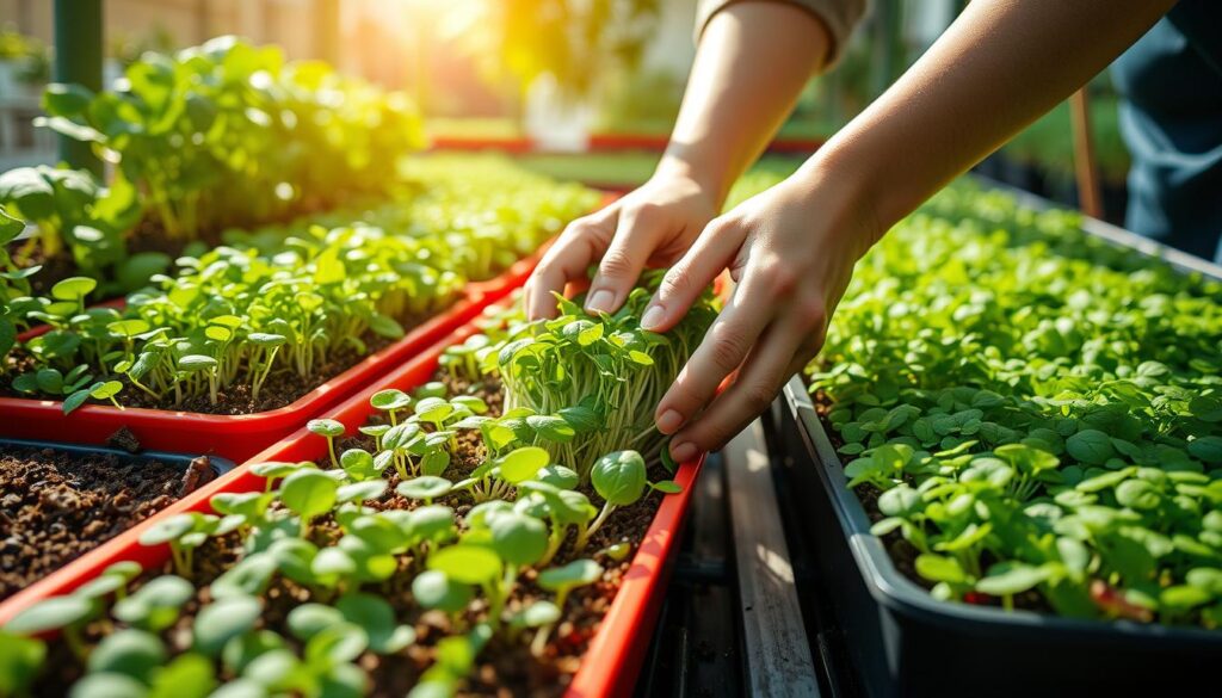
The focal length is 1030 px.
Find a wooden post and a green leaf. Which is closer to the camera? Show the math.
Wooden post: pixel (1085, 156), depth ~ 145.8 cm
Green leaf: pixel (1011, 580), depth ~ 37.8 cm
Comparison: 37.8 < 145.8
Closer: green leaf
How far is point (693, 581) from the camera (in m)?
0.56
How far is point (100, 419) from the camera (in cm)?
55.8
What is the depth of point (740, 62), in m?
0.73
